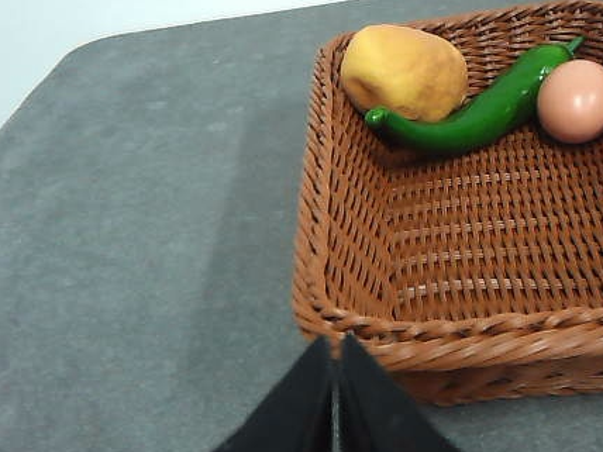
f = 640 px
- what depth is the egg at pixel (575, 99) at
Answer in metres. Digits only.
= 0.34
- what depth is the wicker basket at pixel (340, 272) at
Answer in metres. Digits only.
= 0.25
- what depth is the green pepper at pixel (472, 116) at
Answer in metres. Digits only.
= 0.37
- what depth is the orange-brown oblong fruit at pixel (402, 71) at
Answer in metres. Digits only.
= 0.35
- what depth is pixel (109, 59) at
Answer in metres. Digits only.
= 0.67
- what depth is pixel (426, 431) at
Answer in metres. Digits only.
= 0.09
